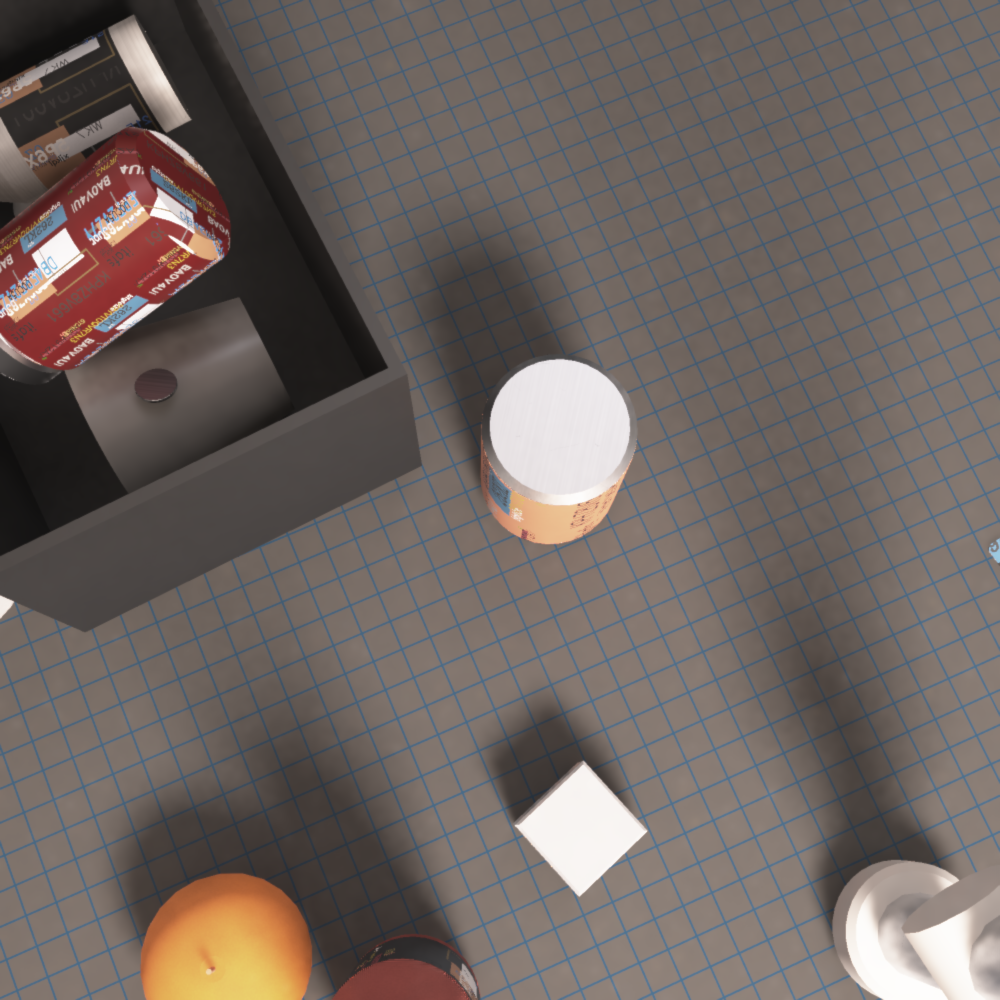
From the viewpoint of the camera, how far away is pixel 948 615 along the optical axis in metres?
0.763

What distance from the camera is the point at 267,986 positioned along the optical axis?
0.653 m

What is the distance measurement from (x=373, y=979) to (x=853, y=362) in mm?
425

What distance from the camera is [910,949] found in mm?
641

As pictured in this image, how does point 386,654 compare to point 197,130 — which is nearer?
point 386,654

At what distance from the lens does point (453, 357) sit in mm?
788

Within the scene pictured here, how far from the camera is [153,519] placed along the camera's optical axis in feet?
2.050

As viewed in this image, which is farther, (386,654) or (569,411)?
(386,654)

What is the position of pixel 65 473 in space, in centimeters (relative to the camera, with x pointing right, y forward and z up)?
(-23.5, 76.8, 1.4)

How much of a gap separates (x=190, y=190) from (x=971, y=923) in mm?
456

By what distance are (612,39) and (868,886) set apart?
1.615ft

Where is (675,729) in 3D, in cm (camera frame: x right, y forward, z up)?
(9.2, 74.8, -12.1)

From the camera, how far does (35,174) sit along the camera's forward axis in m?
0.733

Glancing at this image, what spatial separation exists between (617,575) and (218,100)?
0.355 m

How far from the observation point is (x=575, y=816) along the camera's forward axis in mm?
693

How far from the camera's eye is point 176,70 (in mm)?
818

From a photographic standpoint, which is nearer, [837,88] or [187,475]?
[187,475]
